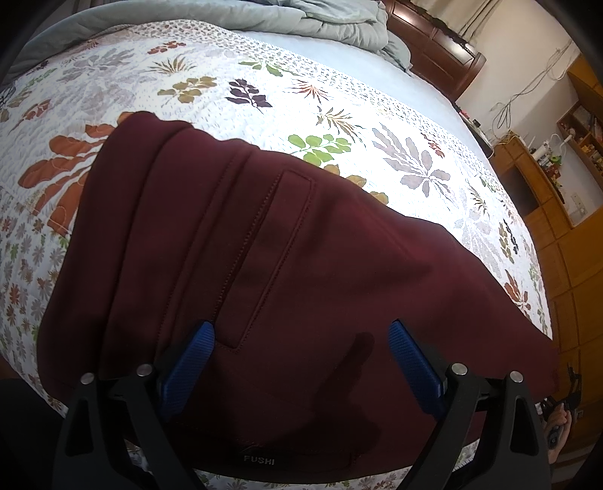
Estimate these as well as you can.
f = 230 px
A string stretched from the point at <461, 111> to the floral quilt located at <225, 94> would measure 190.3 cm.
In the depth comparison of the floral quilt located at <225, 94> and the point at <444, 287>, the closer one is the point at <444, 287>.
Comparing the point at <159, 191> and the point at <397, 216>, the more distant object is the point at <397, 216>.
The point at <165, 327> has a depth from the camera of 8.4 cm.
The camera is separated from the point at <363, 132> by 29.6 cm.
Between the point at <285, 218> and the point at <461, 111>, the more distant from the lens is the point at <461, 111>.
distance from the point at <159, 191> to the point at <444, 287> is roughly 19.5 cm
